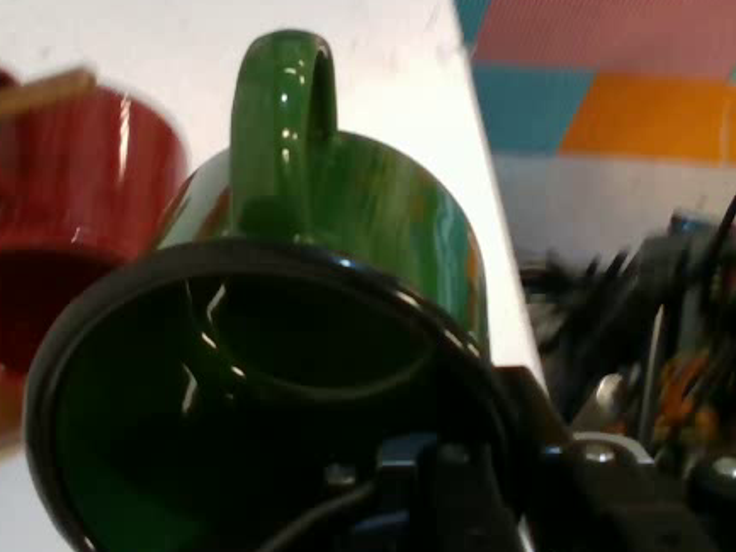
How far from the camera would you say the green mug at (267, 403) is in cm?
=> around 22.4 cm
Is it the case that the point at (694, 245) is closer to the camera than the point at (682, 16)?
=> yes
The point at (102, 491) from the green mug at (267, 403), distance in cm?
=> around 4.3 cm
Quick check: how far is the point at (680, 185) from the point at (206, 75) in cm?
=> around 91.1 cm
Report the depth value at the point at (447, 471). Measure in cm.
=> around 13.5 cm
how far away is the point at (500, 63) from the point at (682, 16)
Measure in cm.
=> around 19.6 cm
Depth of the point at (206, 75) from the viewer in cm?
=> around 55.8 cm
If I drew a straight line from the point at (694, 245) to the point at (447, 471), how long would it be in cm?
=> around 77.1 cm
